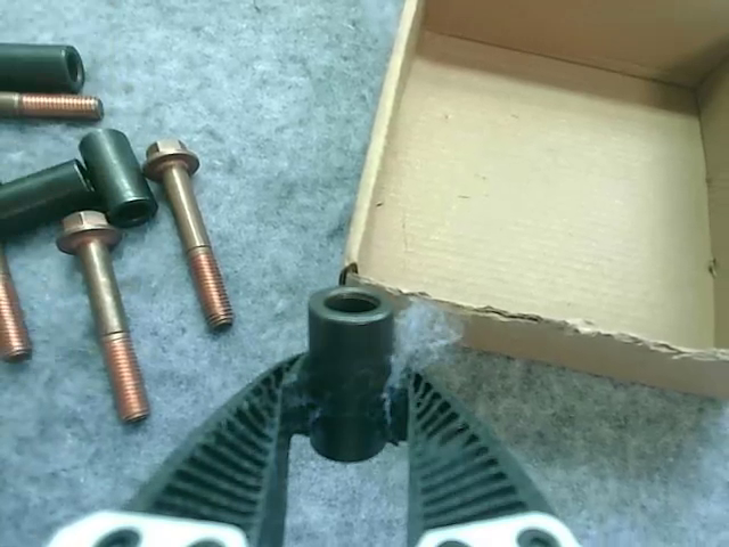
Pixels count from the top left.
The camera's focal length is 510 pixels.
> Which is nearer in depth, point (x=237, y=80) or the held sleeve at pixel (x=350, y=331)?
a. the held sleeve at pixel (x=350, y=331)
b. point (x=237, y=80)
a.
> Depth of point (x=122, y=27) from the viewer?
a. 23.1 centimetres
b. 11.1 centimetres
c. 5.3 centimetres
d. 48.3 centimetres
a.
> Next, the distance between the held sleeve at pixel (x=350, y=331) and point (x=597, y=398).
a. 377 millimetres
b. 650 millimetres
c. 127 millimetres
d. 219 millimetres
c.
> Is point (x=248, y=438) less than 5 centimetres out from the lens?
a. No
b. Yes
a.
